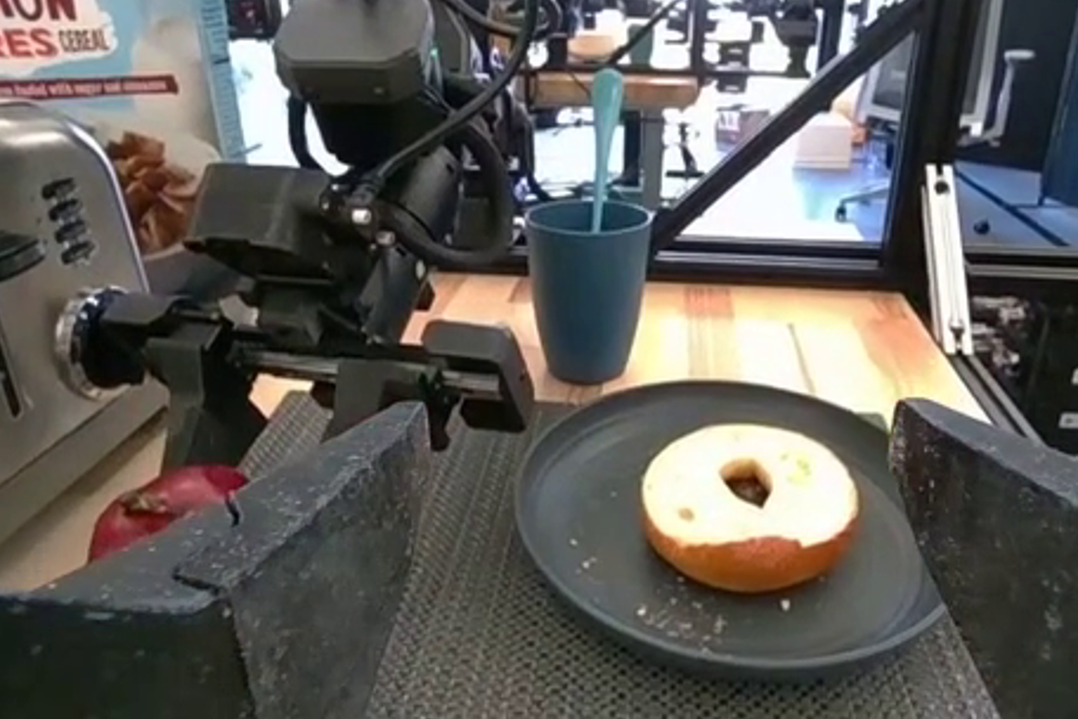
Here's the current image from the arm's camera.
**After a left-right flip of the picture, where would the bagel located at (776, 528) sit relative to the red fruit located at (187, 488): left or right?**
Left.

**Shove the bagel located at (776, 528) toward the red fruit located at (187, 488): does it go right or left in this picture?**
Left.

